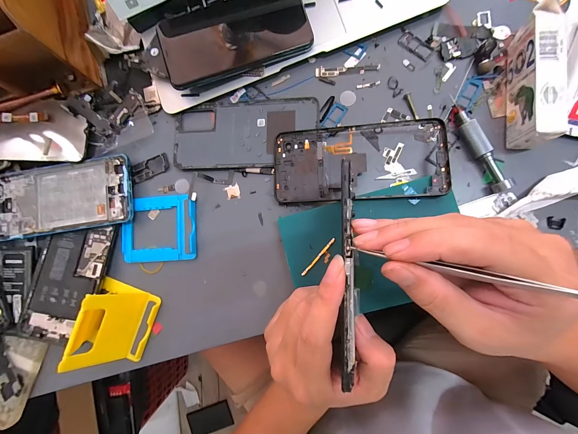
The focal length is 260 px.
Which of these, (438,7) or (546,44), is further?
(438,7)

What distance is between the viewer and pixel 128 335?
273 mm

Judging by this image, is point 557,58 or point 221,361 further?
point 221,361

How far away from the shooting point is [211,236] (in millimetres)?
281

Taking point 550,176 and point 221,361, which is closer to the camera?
point 550,176

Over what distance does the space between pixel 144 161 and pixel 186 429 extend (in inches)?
43.40

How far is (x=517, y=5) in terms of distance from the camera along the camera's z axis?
0.27m

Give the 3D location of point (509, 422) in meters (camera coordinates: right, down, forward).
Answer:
(0.227, 0.212, 0.263)

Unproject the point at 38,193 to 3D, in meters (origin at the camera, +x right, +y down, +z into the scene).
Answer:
(-0.281, -0.026, 0.293)

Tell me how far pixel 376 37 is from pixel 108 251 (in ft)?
1.21

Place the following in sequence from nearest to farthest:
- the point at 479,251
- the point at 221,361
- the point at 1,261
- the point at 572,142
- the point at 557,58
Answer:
the point at 479,251, the point at 557,58, the point at 572,142, the point at 1,261, the point at 221,361

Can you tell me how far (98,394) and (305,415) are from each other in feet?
2.00

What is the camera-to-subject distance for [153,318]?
275 mm

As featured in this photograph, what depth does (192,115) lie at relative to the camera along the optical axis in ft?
0.97

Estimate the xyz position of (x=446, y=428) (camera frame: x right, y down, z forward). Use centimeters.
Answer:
(16.0, 21.6, 26.1)

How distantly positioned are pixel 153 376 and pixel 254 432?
0.61 meters

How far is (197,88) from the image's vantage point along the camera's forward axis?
0.28 meters

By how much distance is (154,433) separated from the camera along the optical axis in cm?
91.1

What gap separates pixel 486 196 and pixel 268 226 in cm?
21.8

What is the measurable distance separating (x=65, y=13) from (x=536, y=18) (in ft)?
1.51

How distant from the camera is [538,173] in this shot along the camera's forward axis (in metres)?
0.25

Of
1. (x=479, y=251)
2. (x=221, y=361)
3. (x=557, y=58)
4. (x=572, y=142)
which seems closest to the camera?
(x=479, y=251)

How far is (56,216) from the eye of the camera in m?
0.29
